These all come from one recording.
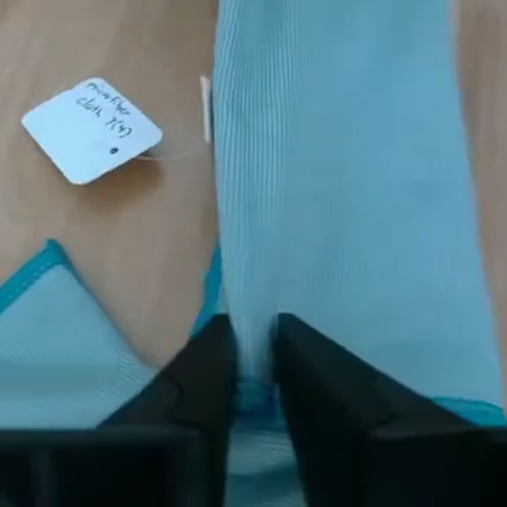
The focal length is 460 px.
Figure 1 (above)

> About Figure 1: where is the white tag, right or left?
left
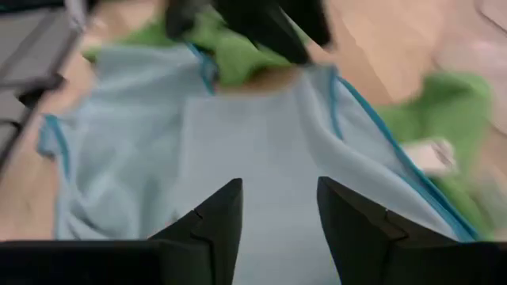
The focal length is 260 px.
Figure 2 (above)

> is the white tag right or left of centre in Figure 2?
right
